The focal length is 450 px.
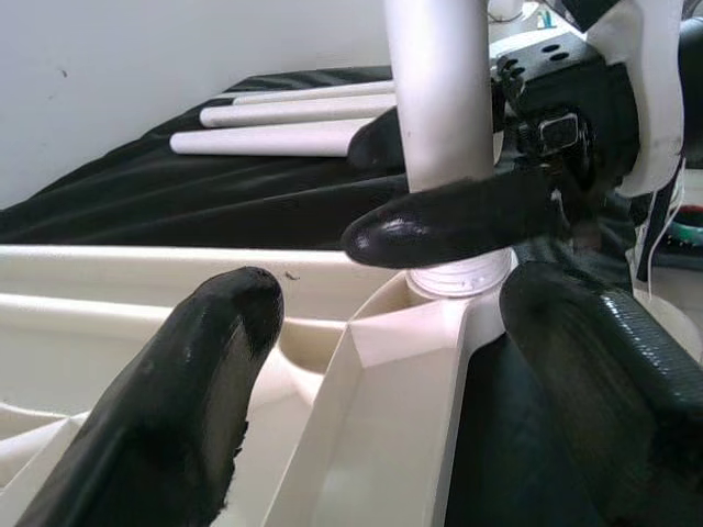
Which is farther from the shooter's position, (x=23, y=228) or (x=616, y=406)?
(x=23, y=228)

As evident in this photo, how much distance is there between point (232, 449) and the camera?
7.3 centimetres

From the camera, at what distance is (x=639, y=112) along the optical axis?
5.27 inches

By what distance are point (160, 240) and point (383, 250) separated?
34.7 cm

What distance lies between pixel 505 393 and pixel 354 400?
85mm

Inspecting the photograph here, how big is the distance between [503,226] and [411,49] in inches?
2.74

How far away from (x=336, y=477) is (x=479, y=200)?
12.1 centimetres

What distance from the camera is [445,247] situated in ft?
0.453

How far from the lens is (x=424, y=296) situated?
8.55 inches

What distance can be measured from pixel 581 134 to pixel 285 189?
359 mm

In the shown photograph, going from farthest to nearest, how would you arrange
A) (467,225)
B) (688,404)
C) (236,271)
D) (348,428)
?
(348,428) → (467,225) → (236,271) → (688,404)

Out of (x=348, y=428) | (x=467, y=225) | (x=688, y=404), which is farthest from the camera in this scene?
(x=348, y=428)

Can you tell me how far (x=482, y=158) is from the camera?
170 millimetres

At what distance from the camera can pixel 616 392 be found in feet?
0.207

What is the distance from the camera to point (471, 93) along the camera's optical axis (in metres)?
0.157

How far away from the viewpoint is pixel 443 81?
0.154 meters

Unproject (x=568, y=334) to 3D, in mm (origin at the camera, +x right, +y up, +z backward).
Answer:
(35, -12, -73)

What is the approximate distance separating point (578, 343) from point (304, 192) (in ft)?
1.308

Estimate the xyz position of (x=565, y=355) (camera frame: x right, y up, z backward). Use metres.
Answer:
(0.036, -0.016, -0.075)

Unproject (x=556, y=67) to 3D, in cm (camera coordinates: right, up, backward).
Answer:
(6.1, 5.9, -13.4)

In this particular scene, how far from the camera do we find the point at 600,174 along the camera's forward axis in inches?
5.66

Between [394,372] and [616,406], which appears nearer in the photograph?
[616,406]

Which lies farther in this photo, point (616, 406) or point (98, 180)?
point (98, 180)
